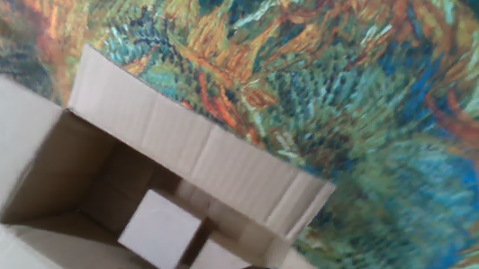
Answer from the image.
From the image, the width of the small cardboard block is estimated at 0.059m.
